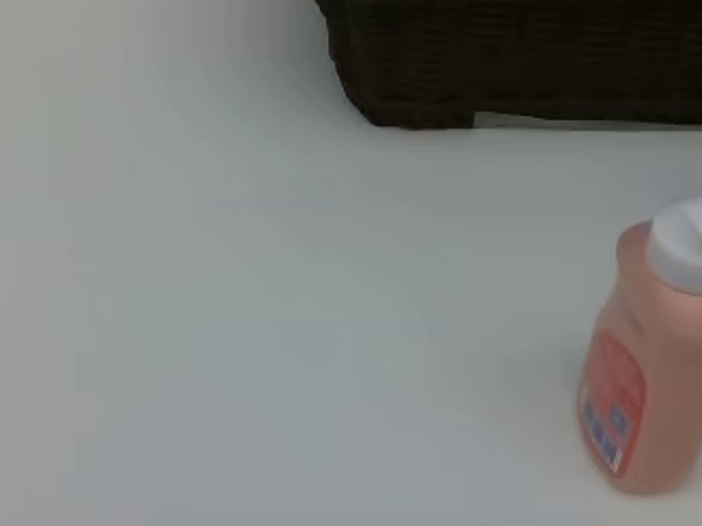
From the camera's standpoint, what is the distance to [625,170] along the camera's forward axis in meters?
0.548

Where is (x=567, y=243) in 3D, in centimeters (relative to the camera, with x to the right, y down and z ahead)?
(8.6, -0.8, 51.9)

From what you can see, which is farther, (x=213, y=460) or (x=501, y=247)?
(x=501, y=247)

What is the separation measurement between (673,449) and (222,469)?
0.489ft

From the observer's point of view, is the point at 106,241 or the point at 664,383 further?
the point at 106,241

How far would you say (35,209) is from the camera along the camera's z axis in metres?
0.523

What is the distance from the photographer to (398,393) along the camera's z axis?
467 mm

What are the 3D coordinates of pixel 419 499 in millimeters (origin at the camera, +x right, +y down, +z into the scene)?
(23, 79, 438)

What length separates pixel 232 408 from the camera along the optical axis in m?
0.460

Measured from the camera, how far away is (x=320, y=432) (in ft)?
1.490

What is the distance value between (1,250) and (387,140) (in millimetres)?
166

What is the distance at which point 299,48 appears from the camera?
59.5cm

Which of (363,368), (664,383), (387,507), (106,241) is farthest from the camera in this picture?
(106,241)

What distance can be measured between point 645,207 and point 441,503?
0.167m

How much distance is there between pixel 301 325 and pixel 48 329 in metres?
0.094

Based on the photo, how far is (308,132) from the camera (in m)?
0.558

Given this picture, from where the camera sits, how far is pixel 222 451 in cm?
44.8

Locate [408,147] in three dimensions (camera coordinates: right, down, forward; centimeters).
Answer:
(2.5, -4.9, 55.4)

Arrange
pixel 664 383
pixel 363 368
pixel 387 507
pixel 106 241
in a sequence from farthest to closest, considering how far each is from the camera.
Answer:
pixel 106 241
pixel 363 368
pixel 387 507
pixel 664 383

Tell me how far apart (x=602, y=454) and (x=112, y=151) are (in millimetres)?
240

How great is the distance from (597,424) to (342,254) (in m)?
0.127

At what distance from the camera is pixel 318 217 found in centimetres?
52.4

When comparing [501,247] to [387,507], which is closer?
[387,507]
